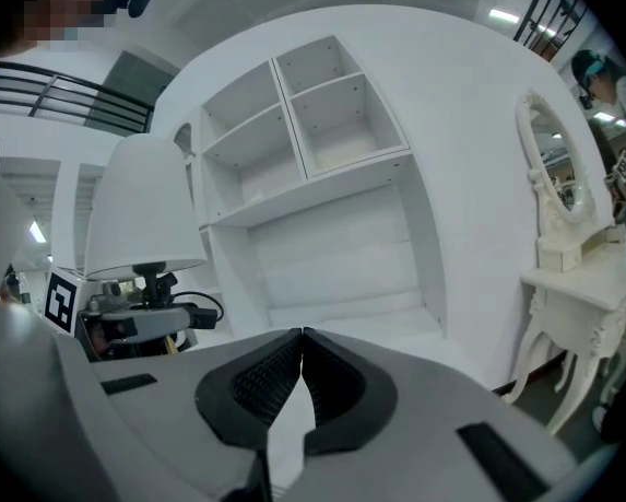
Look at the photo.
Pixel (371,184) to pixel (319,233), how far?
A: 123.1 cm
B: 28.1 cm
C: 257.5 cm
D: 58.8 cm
B: 28.1 cm
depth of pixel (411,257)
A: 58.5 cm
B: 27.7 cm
A: 58.5 cm
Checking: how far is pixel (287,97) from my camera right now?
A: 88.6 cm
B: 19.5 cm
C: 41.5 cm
C: 41.5 cm
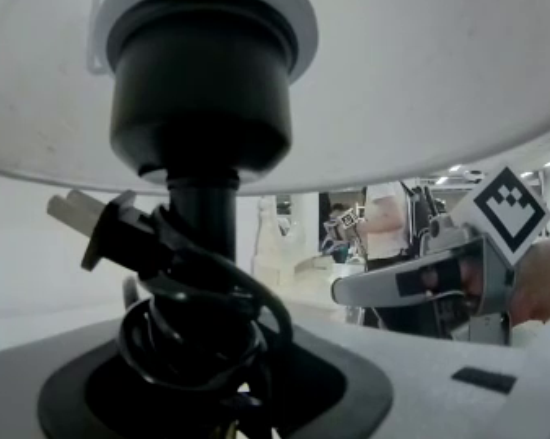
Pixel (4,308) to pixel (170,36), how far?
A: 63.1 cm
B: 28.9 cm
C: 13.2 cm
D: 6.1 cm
A: 63.1 cm
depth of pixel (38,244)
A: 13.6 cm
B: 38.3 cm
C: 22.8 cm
B: 38.3 cm
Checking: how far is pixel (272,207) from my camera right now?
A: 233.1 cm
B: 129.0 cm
B: 129.0 cm
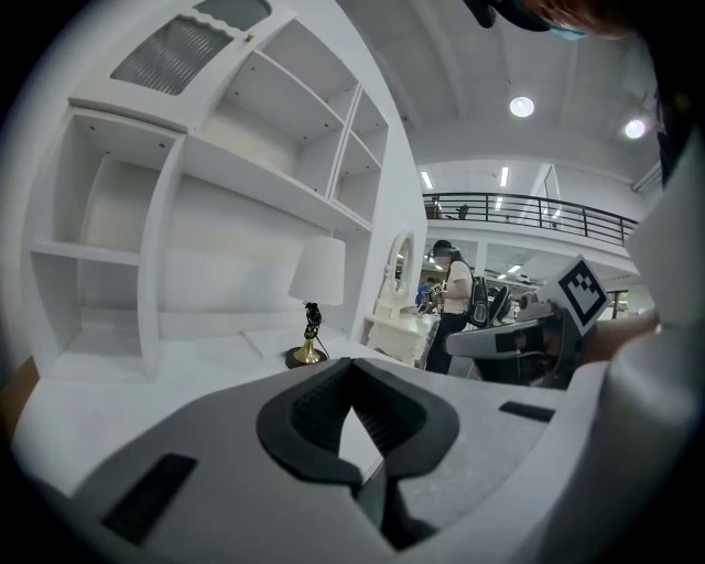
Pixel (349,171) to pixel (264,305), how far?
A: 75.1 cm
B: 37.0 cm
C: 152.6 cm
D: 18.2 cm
A: 75.1 cm
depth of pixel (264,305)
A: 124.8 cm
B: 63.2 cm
B: 63.2 cm
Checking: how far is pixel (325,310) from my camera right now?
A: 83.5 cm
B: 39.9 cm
A: 83.5 cm
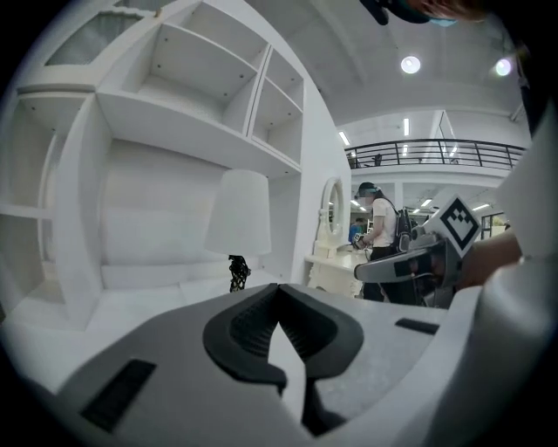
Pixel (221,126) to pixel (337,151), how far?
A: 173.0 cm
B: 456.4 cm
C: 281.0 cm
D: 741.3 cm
A: 173.0 cm
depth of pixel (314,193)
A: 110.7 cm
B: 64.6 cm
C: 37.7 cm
A: 110.7 cm
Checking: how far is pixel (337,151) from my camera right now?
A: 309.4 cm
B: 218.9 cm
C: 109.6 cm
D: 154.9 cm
D: 154.9 cm
